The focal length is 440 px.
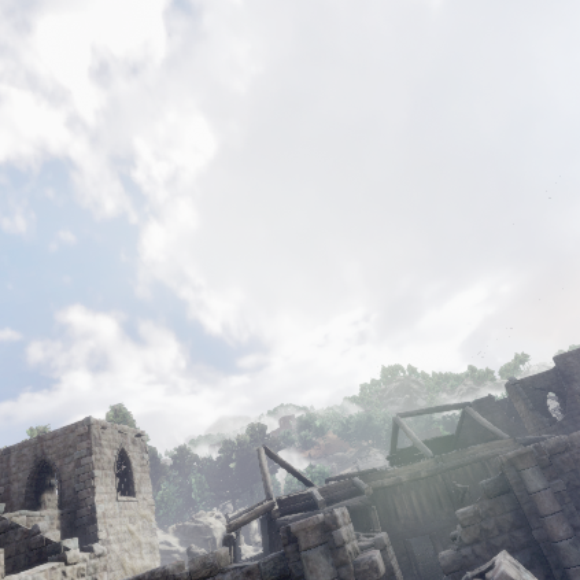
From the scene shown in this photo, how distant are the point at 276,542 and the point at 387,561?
845 cm

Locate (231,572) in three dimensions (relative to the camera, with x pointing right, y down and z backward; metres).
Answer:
(-1.29, 6.26, -9.64)

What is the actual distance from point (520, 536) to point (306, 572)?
7.25m

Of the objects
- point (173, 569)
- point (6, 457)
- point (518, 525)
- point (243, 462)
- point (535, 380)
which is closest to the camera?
point (173, 569)

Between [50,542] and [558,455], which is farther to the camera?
[50,542]

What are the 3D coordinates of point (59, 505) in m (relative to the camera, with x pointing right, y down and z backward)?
(-12.12, 11.42, -23.16)

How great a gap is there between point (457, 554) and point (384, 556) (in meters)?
2.07

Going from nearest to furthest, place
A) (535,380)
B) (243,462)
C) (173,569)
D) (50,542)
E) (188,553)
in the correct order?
(173,569) → (50,542) → (188,553) → (535,380) → (243,462)

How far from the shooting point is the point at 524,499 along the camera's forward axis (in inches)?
490

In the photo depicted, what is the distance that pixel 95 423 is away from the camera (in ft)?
82.9

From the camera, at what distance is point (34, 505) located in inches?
943

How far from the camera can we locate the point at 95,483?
23.4m

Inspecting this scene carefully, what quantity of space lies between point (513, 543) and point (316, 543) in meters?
7.02

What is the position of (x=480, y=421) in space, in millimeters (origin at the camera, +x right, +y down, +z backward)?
(11960, 8345, -27297)

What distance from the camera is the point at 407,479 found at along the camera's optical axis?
2313 centimetres

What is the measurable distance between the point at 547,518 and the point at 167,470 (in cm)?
5881

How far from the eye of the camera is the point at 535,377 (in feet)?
117

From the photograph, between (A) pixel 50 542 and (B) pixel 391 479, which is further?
(B) pixel 391 479

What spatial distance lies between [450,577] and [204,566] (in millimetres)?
7284

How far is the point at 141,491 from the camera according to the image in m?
27.3

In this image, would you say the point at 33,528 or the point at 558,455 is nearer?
the point at 558,455

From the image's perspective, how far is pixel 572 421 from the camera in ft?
94.2

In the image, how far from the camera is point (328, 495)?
74.2 feet
